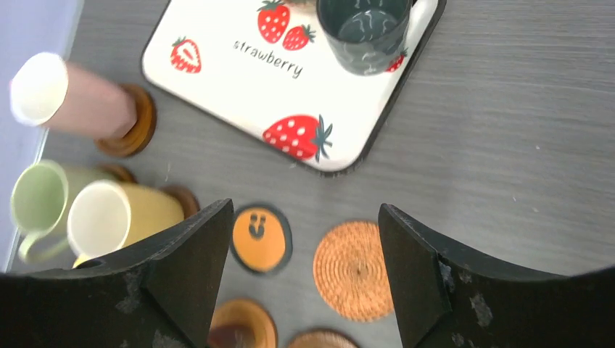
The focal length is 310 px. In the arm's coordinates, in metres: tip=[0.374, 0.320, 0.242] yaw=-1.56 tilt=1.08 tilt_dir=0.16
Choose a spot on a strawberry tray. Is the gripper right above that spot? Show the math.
Strawberry tray: pixel (217, 79)
Where the gripper would land: (359, 223)
Offset right in the picture ≈ -0.184 m
Offset up in the picture ≈ 0.194 m
Picture right, in the arm's axes = (cos(yaw), sin(yaw)) = (cos(-1.56), sin(-1.56)) = (0.011, -1.000)
Picture up, in the arm's axes = (-sin(yaw), cos(yaw)) = (1.000, 0.011)
Move = offset right × picture right + offset up × picture up = -0.184 × (0.011, -1.000) + 0.194 × (1.000, 0.011) = (0.192, 0.186) m
Target = tip + move = (0.374, 0.320) + (0.192, 0.186) = (0.566, 0.506) m
Distance to move = √(0.192² + 0.186²) = 0.267 m
Lined up (within 0.02 m)? 0.267 ≥ 0.02, so no
